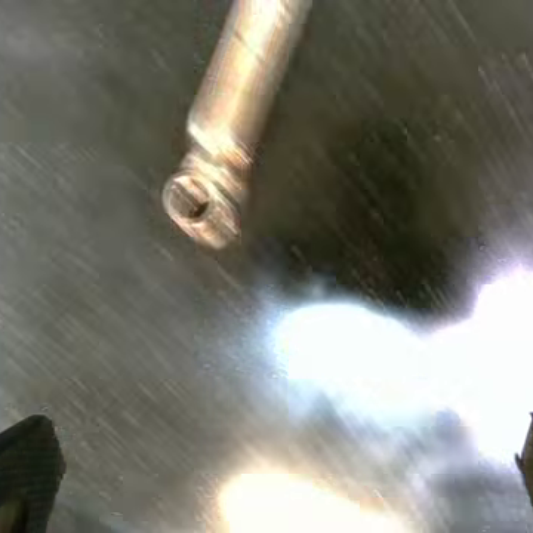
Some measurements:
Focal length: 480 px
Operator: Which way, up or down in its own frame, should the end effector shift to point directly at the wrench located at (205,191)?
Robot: It's up in the gripper's frame.
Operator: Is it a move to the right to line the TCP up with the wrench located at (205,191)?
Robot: Nope.
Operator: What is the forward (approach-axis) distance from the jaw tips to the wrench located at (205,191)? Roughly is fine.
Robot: That'd be 4 inches.
